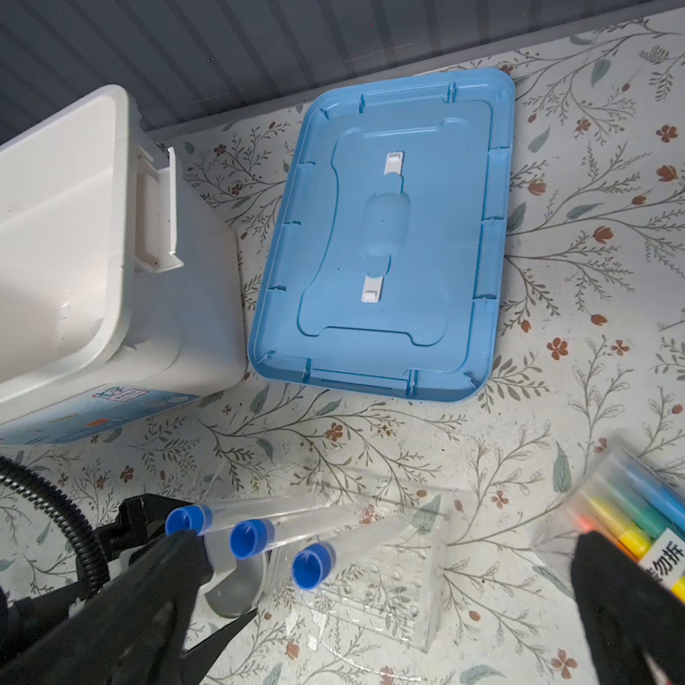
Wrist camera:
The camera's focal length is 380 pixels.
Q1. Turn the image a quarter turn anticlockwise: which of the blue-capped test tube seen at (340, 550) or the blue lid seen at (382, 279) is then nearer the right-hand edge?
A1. the blue-capped test tube

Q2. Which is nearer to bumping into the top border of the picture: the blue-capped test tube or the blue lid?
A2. the blue lid

